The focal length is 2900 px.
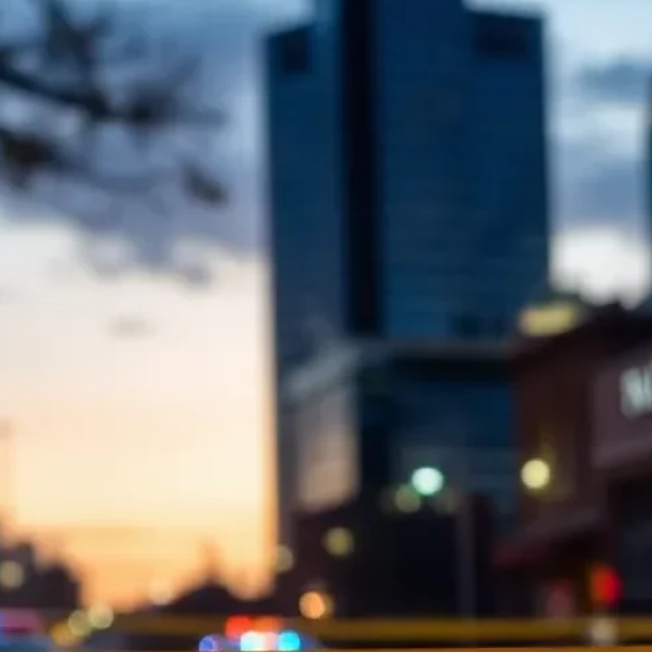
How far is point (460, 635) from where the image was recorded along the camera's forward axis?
1887 inches

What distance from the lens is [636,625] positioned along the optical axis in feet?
144

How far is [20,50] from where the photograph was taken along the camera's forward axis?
15.4 meters

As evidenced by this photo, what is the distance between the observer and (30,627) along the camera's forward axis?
95.2 feet

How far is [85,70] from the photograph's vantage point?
1532 cm
